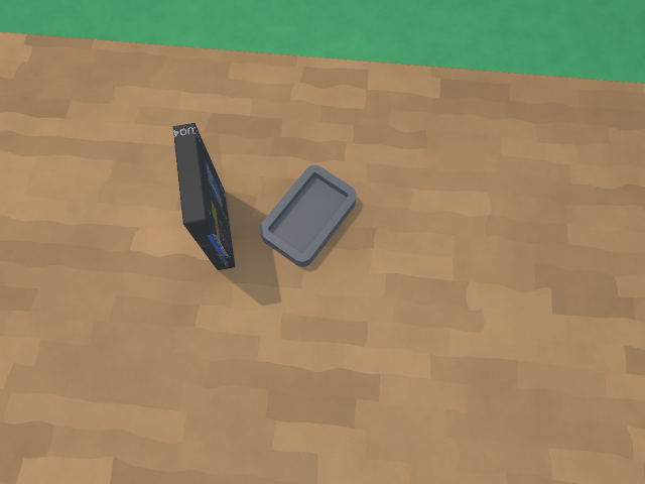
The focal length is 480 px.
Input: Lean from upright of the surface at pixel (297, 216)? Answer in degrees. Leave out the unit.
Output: 90
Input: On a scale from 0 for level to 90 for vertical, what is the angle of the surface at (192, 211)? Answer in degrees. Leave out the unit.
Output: 0
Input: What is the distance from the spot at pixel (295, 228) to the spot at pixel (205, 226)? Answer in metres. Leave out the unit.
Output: 0.105
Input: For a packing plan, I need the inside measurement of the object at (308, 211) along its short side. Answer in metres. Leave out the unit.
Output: 0.035
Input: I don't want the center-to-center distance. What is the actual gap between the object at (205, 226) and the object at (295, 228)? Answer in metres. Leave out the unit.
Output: 0.025
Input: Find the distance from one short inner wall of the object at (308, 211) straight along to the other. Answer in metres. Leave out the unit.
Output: 0.064
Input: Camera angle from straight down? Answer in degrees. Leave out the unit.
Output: 20
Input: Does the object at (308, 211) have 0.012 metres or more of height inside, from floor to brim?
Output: nope
